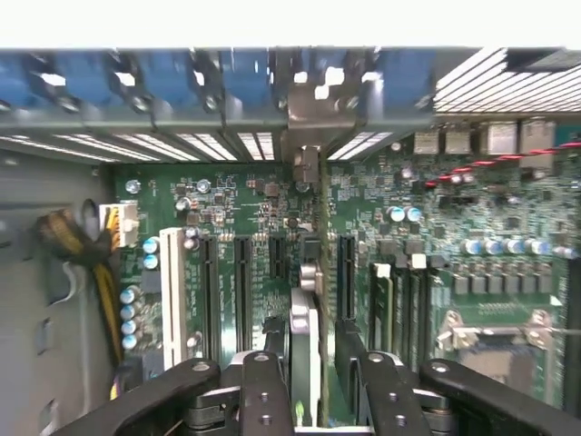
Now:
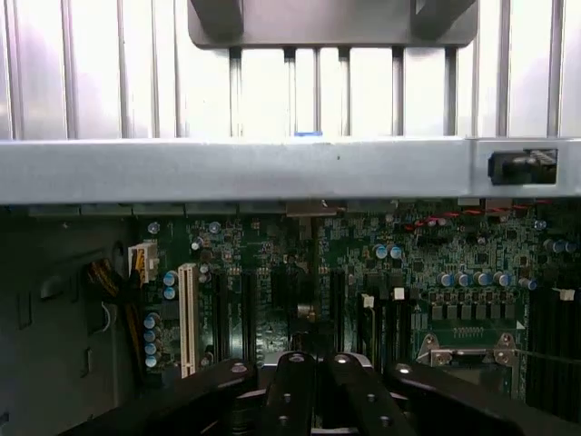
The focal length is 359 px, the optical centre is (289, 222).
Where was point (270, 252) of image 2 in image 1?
[268, 215]
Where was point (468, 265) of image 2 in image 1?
[497, 231]
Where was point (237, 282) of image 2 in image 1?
[229, 251]
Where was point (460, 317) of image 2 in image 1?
[488, 291]
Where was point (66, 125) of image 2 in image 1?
hidden
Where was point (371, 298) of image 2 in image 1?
[387, 266]
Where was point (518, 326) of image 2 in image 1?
[554, 302]
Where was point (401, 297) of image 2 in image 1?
[421, 265]
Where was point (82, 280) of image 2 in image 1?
[37, 235]
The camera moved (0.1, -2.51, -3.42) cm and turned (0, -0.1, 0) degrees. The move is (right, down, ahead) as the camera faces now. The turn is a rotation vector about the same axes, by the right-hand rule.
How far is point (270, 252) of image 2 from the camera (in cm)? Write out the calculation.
Same point in image 1: (268, 215)
Lens distortion: small
Corrected for the turn = (268, 215) rotated by (0, 0.1, 0) degrees = (269, 215)
Parallax in y = 215 - 252 = -37 px
Pixels from centre = 215 - 222 = -7 px
Depth = (focal length × move down - pixels from centre × move ahead) / parallax = (359 × (-2.51) - (-7) × (-3.42)) / (-37) = (-901.09 - 23.94) / (-37) = -925.03 / (-37) = 25.0 cm
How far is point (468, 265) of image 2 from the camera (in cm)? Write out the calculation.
Same point in image 1: (497, 231)
Lens distortion: small
Corrected for the turn = (497, 231) rotated by (0, 0.1, 0) degrees = (498, 231)
Parallax in y = 231 - 265 = -34 px
Pixels from centre = 231 - 222 = 9 px
Depth = (focal length × move down - pixels from centre × move ahead) / parallax = (359 × (-2.51) - 9 × (-3.42)) / (-34) = (-901.09 - (-30.78)) / (-34) = -870.31 / (-34) = 25.6 cm
